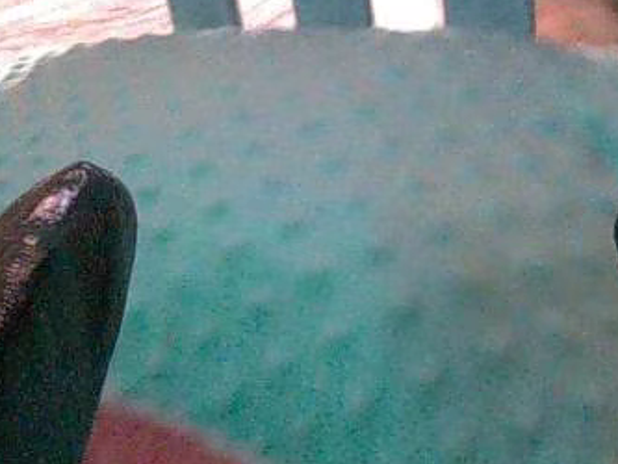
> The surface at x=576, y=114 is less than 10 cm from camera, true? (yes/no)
No
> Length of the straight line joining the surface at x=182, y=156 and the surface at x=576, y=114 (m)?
0.144
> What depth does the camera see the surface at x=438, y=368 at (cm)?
19.3
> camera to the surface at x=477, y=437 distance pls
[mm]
185
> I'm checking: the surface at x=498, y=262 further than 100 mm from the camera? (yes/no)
Yes
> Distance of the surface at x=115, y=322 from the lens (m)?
0.103
